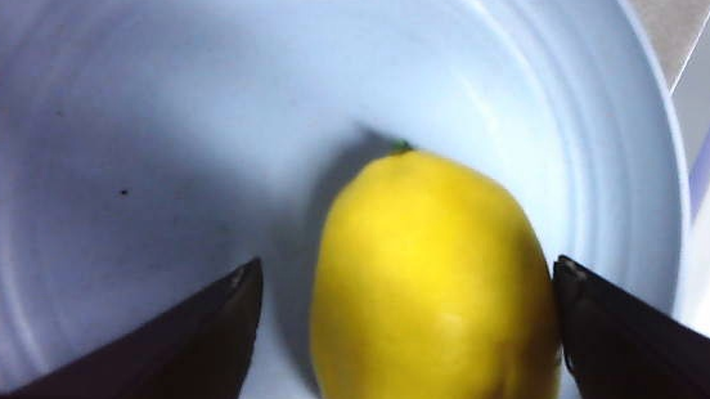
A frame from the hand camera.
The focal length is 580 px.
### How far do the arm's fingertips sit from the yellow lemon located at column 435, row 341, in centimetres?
2.5cm

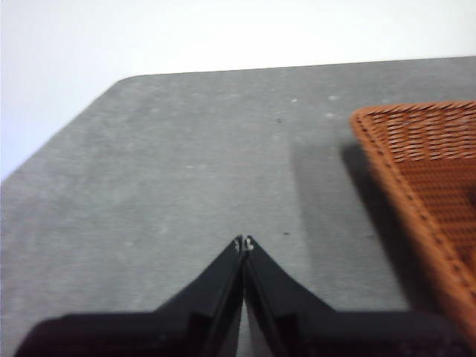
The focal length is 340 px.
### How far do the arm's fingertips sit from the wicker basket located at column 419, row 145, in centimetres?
31.2cm

